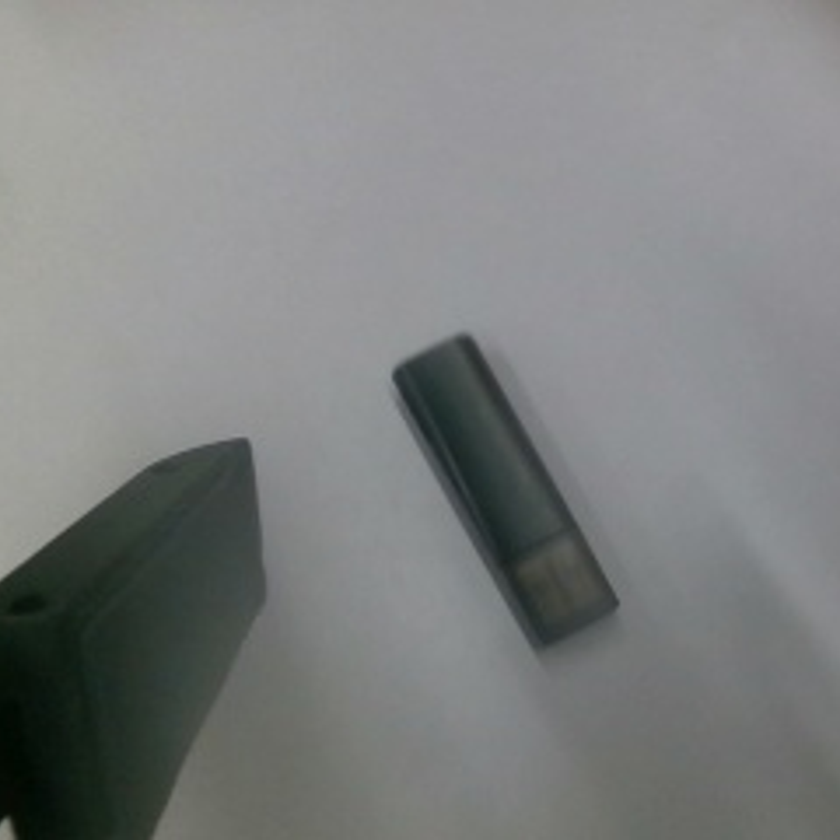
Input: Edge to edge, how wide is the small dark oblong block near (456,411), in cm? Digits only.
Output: 1.8
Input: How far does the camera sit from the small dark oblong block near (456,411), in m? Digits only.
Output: 0.146
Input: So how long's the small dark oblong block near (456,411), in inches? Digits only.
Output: 2.4
